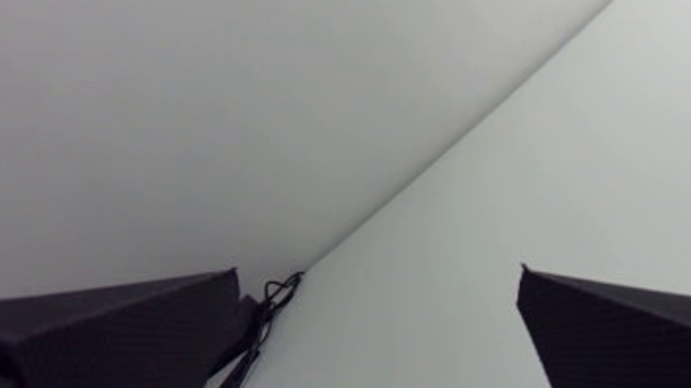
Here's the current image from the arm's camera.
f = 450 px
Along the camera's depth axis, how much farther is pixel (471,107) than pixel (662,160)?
Around 44.5cm

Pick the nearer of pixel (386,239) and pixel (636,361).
Pixel (636,361)

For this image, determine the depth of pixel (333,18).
Around 71.2cm

